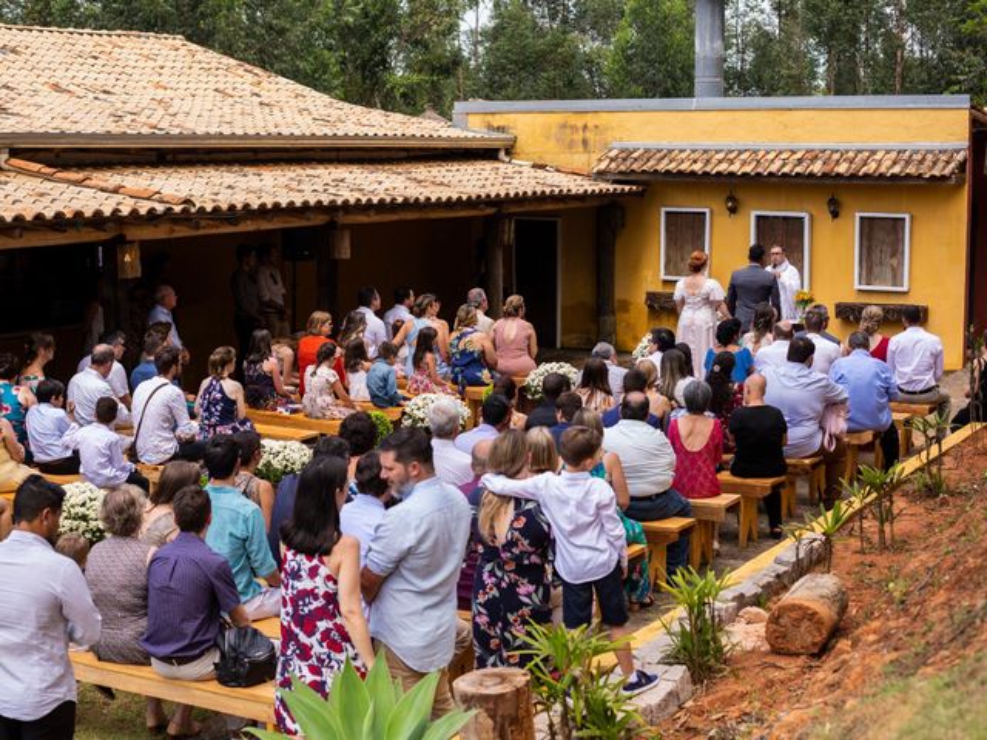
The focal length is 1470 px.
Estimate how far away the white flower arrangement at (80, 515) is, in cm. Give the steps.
Edges: (89, 483), (90, 543)
Actual size ~ 35.0 cm
Apparent size = sqrt((90 - 89)**2 + (543 - 483)**2) = 60 px
Distance from the camera = focal length * actual size / apparent size = 1470 * 35.0 / 60 = 857.5 cm
